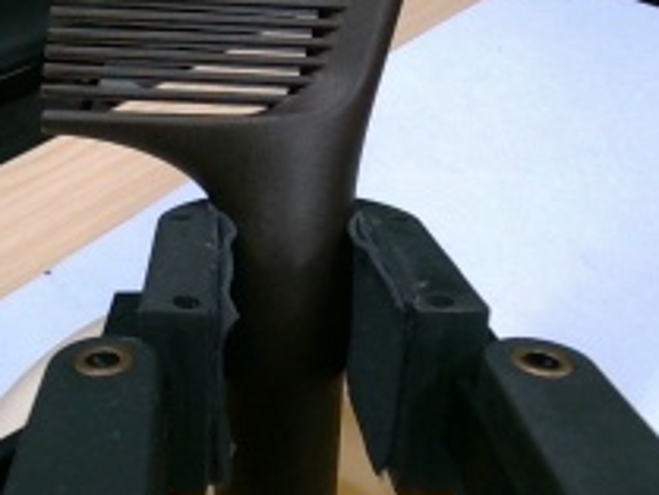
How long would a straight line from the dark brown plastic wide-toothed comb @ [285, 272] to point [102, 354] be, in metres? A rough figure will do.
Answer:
Approx. 0.03 metres.
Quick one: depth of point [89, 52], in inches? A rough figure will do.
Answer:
Approx. 4 inches.
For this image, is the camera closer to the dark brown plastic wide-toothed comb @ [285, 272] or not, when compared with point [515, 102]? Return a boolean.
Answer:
True
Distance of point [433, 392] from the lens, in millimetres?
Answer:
Approx. 84 millimetres.
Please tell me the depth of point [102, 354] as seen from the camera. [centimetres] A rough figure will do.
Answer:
Approx. 7 centimetres.
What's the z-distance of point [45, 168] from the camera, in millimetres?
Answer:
Approx. 326 millimetres.
